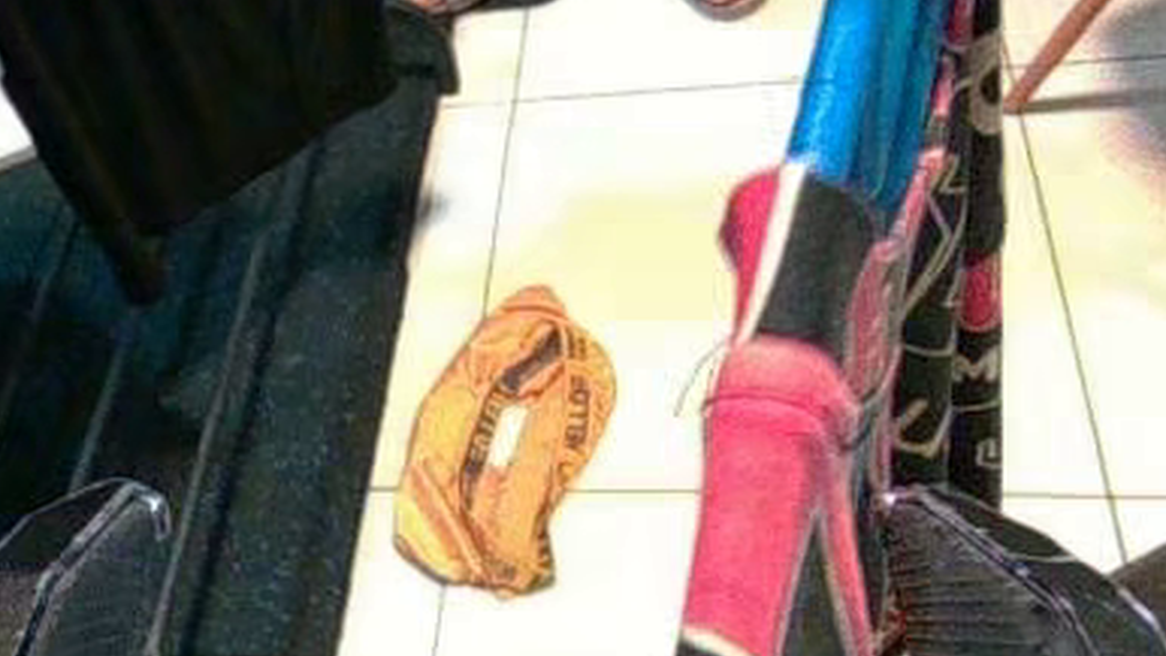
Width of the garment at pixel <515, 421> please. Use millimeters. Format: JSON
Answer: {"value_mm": 159}
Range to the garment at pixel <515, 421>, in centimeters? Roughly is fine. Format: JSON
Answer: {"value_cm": 115}
